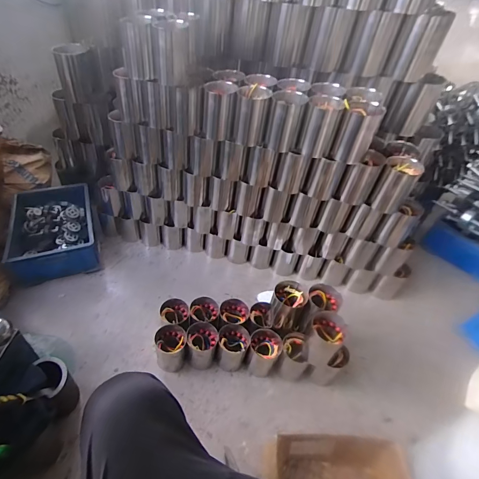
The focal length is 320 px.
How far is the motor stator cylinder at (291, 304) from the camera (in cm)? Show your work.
Endpoints: (294, 281), (281, 334)
Real size: about 16.0 cm
Size in pixels = sqrt((294 - 281)^2 + (334 - 281)^2) = 55 px
Depth = focal length * real size / size in pixels = 320 * 16.0 / 55 = 93.1 cm
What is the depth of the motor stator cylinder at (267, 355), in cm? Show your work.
Endpoints: (264, 328), (264, 377)
Real size: about 14.5 cm
Size in pixels = 377 - 328 = 49 px
Depth = focal length * real size / size in pixels = 320 * 14.5 / 49 = 94.7 cm
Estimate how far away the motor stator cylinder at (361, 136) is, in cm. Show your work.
Endpoints: (368, 101), (345, 163)
Real size: about 17.1 cm
Size in pixels = sqrt((368 - 345)^2 + (163 - 101)^2) = 66 px
Depth = focal length * real size / size in pixels = 320 * 17.1 / 66 = 82.9 cm
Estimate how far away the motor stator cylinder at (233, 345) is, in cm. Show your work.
Endpoints: (235, 324), (231, 371)
Real size: about 14.4 cm
Size in pixels = sqrt((235 - 231)^2 + (371 - 324)^2) = 47 px
Depth = focal length * real size / size in pixels = 320 * 14.4 / 47 = 98.0 cm
